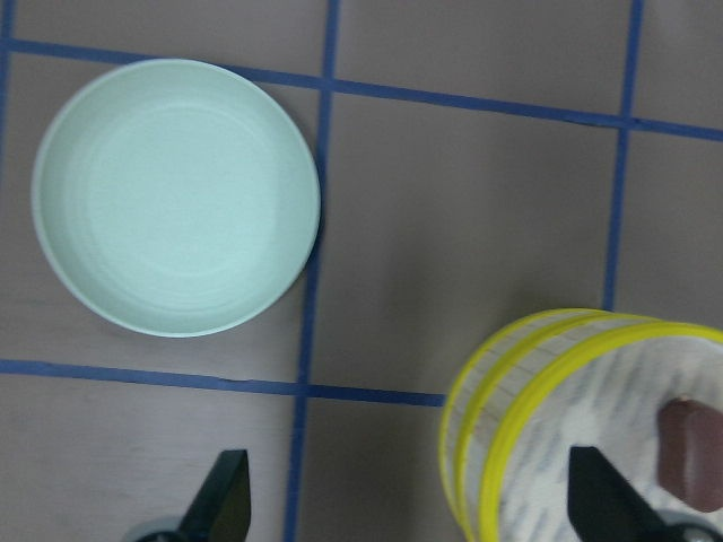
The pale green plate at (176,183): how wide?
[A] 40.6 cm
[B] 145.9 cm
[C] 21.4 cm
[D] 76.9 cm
C
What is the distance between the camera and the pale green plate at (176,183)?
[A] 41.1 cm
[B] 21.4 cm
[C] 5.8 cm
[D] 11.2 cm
A
